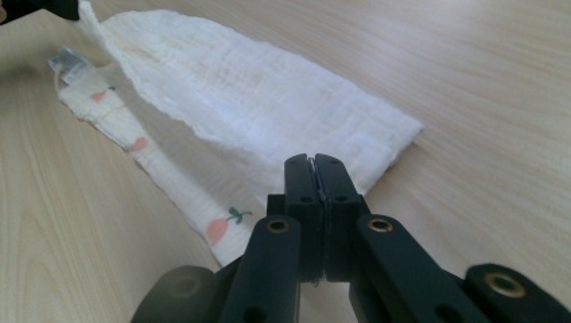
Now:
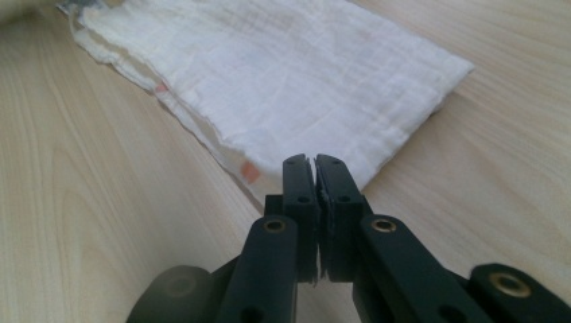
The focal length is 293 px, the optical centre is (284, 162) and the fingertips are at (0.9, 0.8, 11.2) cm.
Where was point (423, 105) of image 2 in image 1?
[378, 162]
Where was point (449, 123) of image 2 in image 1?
[400, 181]
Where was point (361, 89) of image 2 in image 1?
[323, 146]
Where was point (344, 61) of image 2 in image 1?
[307, 118]
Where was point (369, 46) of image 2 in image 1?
[331, 105]
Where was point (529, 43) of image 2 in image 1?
[474, 99]
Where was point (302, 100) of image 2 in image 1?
[268, 153]
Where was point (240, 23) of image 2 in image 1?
[213, 77]
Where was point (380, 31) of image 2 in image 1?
[341, 91]
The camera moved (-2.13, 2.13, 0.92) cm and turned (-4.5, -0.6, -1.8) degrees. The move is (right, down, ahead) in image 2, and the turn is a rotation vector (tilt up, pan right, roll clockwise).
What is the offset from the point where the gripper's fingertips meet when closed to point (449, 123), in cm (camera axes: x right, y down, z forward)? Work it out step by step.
In image 1: (400, 181)
Lens distortion: small
With the camera's turn undone = (400, 181) rotated by (4.5, 0.6, 1.8) degrees = (403, 162)
Shift in x = 403 - 449 = -46 px
Pixels from centre = 403 - 284 = 119 px
Depth = (focal length * move right - pixels from centre * move ahead) / shift = (293 * (-2.13) - 119 * 0.92) / (-46) = (-624.09 - 109.48) / (-46) = -733.57 / (-46) = 15.9 cm
Right of the camera = (x - centre x) * depth / focal length = (449 - 284) * 15.9 / 293 = 9.0 cm
Down from the camera = (y - centre y) * depth / focal length = (123 - 162) * 15.9 / 293 = -2.1 cm
Offset = (right, down, depth) - fingertips = (9.0, -2.1, 15.9) - (0.9, 0.8, 11.2) = (8.1, -2.9, 4.7) cm
Between the fingers? no
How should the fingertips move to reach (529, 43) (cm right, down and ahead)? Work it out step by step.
In image 1: (474, 99)
Lens distortion: small
With the camera's turn undone = (474, 99) rotated by (4.5, 0.6, 1.8) degrees = (484, 80)
Shift in x = 484 - 529 = -45 px
Pixels from centre = 484 - 284 = 200 px
Depth = (focal length * move right - pixels from centre * move ahead) / shift = (293 * (-2.13) - 200 * 0.92) / (-45) = (-624.09 - 184) / (-45) = -808.09 / (-45) = 18.0 cm
Right of the camera ~ 15.2 cm
Down from the camera ~ -7.4 cm
Offset = (right, down, depth) - fingertips = (15.2, -7.4, 18.0) - (0.9, 0.8, 11.2) = (14.3, -8.2, 6.8) cm
Between the fingers? no
